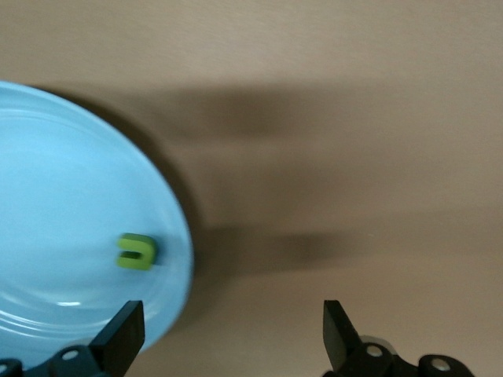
> lateral/vertical alignment correction for the blue plate @ <46, 197>
[cm] Number only. Positive means right and down.
(-12.1, -5.6)
> Estimate how much forward motion is left before the fingertips draw even with the blue plate @ <46, 197>. [cm] Number only.
3.2
